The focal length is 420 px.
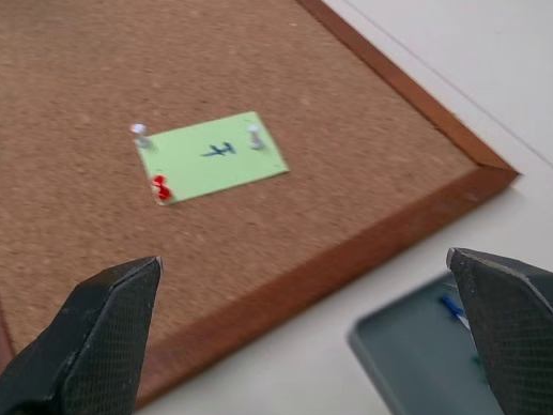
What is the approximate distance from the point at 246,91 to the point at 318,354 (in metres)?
0.170

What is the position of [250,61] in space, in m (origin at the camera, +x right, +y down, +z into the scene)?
(-0.018, -0.100, 0.295)

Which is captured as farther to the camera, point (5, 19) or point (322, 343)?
point (5, 19)

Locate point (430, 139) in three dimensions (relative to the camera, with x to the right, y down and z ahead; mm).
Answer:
(99, -43, 274)

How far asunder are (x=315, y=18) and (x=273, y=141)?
137mm

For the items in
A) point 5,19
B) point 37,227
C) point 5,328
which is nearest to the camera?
point 5,328

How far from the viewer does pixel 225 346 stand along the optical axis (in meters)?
0.184

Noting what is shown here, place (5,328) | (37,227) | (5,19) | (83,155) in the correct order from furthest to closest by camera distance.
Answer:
(5,19) > (83,155) > (37,227) > (5,328)

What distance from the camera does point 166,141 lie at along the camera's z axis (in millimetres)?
244

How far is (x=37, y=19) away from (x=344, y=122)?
23.0 centimetres

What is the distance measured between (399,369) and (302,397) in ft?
0.157

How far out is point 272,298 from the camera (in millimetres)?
198

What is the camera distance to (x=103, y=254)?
200 mm

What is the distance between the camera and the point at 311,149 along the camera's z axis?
25.6cm

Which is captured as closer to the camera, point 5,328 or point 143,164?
point 5,328

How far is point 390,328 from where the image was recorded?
205mm

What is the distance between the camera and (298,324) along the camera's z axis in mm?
202

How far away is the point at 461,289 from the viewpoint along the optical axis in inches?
3.82

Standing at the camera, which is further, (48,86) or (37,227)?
(48,86)

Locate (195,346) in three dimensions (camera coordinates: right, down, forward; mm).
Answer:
(-35, 60, 181)

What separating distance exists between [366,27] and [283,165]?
0.176 m

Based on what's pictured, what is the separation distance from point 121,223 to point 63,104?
96 mm

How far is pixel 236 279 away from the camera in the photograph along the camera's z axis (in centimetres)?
20.1
